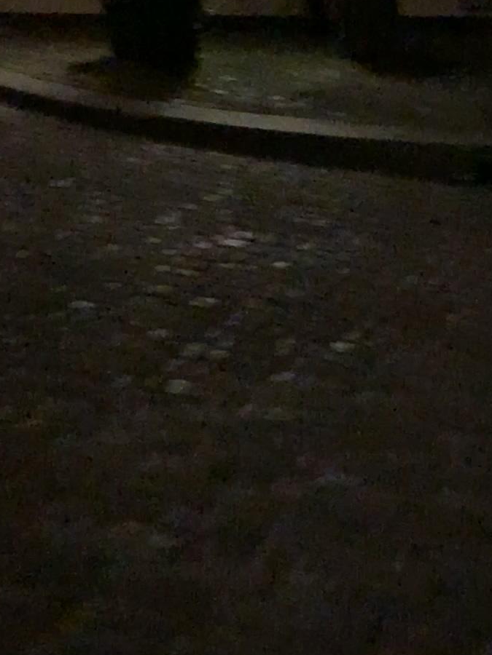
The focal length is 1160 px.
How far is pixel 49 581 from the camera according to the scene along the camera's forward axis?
2306 mm

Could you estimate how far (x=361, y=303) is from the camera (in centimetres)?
373

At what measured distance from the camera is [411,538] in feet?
7.96

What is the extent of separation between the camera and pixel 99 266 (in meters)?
4.12

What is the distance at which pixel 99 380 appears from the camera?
321cm

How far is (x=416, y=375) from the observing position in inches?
126

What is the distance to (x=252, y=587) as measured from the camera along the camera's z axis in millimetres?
2280

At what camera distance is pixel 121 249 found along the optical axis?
4291mm

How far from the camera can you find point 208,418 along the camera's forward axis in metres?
2.98
